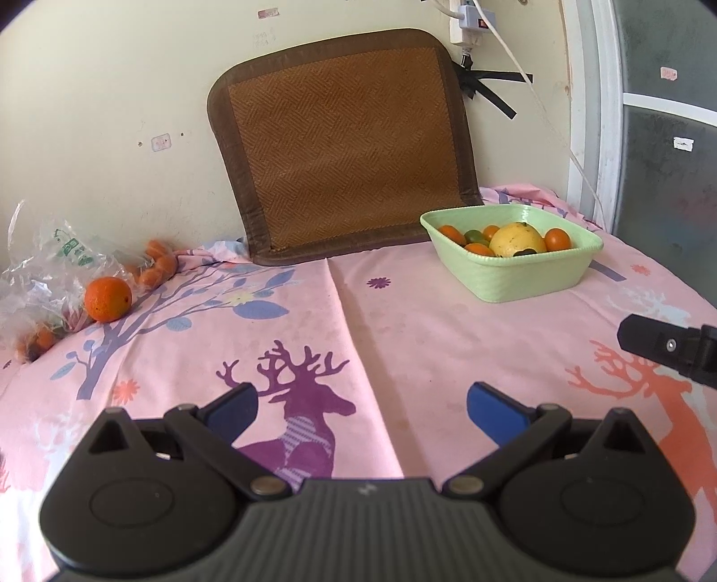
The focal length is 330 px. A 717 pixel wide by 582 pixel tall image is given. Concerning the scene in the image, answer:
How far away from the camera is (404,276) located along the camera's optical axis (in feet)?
1.219

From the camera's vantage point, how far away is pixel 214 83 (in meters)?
0.379

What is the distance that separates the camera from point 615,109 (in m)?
0.387

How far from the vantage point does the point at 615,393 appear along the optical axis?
0.621 ft

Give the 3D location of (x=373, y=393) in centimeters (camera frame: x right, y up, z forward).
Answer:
(0.4, -5.7, 21.8)

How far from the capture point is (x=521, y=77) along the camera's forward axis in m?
0.454

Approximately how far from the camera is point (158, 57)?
12.96 inches

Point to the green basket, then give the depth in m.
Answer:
(529,280), 0.284 m

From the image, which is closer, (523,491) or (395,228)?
(523,491)

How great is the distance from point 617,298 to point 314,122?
46.3 centimetres

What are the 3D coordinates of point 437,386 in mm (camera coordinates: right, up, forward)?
(49, -55, 225)

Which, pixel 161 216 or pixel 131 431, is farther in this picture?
pixel 161 216

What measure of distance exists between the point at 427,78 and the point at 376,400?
47.4 cm

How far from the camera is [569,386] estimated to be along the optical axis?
0.205 m

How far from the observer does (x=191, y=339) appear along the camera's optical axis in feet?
0.996

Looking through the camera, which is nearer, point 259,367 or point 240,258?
point 259,367

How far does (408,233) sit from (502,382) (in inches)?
11.98

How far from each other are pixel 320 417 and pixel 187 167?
451mm

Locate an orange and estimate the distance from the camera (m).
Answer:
(107, 299), 0.338 m

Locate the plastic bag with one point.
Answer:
(49, 259)
